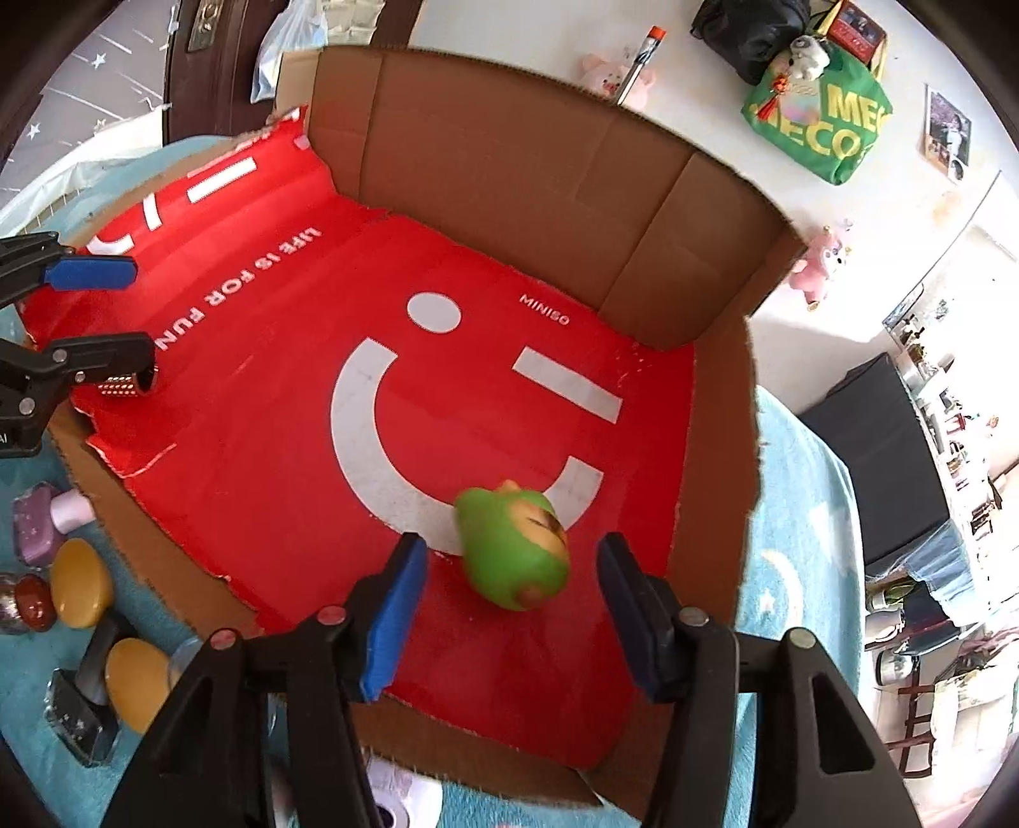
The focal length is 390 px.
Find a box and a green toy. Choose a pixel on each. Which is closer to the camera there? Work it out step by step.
Box: at (510, 147), depth ≈ 18.8 cm
Green toy: at (513, 548), depth ≈ 11.9 cm
Depths: 11.9 < 18.8
Closer to the camera: green toy
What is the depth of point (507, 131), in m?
0.180
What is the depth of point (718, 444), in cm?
15.1
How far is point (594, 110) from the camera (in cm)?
15.3
